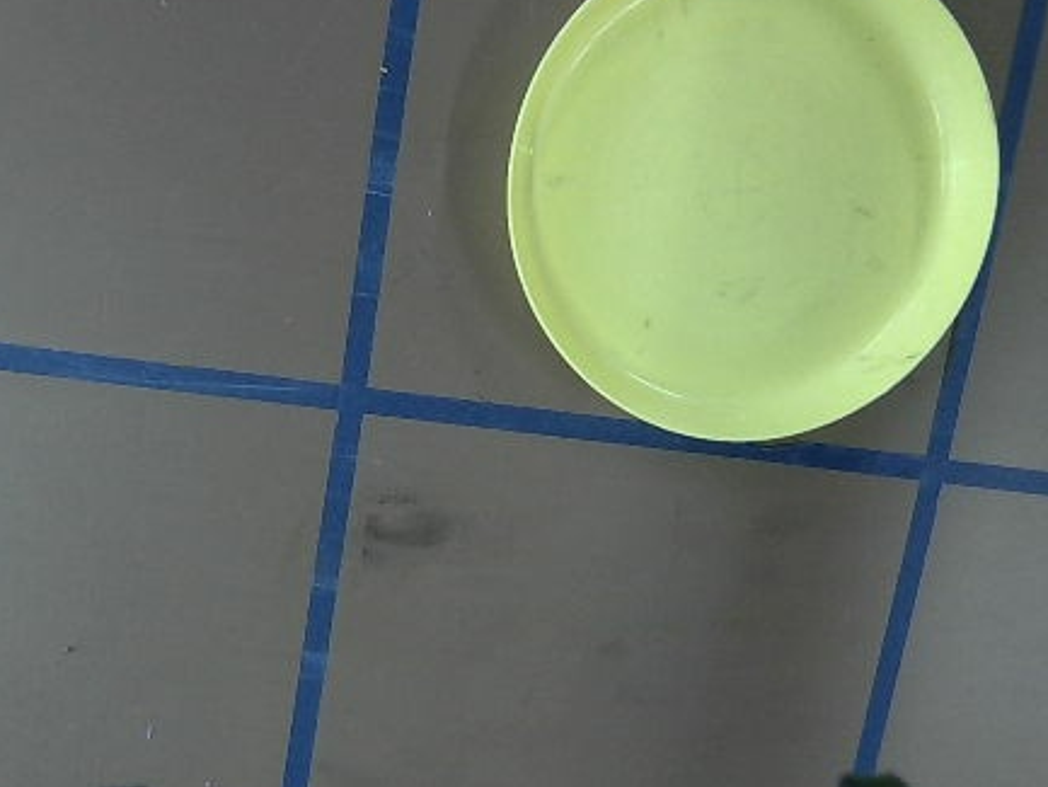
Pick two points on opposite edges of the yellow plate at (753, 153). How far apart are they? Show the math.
Real span: about 18.3 cm
Edge pixels: (509, 180), (995, 180)
Apparent span = 995 - 509 = 486 px
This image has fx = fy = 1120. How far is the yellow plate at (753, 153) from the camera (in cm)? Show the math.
Distance from the camera = focal length * real span / apparent span = 1120 * 18.3 / 486 = 42.2 cm
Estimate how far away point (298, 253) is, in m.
0.408
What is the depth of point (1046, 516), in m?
0.460
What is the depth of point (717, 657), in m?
0.455
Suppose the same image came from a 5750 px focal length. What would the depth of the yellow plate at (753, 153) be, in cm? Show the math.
Distance from the camera = focal length * real span / apparent span = 5750 * 18.3 / 486 = 216.5 cm
